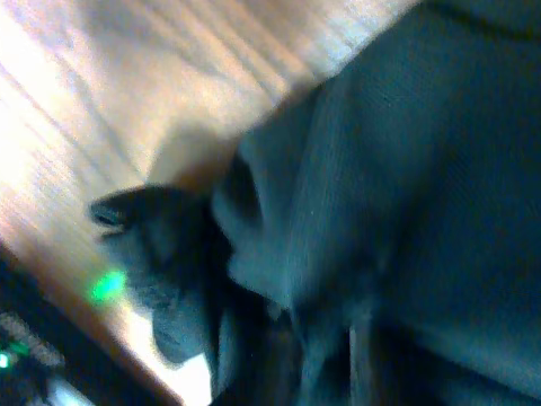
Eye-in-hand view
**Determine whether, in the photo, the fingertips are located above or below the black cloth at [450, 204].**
The fingertips appear below the black cloth at [450, 204] in the photo.

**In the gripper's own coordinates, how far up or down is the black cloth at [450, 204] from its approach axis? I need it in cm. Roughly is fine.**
The gripper should go 2cm up.

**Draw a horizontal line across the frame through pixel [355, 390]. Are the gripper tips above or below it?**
The gripper tips appear above pixel [355, 390] in the frame.

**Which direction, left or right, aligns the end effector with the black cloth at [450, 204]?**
That's right.

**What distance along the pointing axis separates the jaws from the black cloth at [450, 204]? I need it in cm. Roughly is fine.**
Roughly 3cm ahead of the tips.

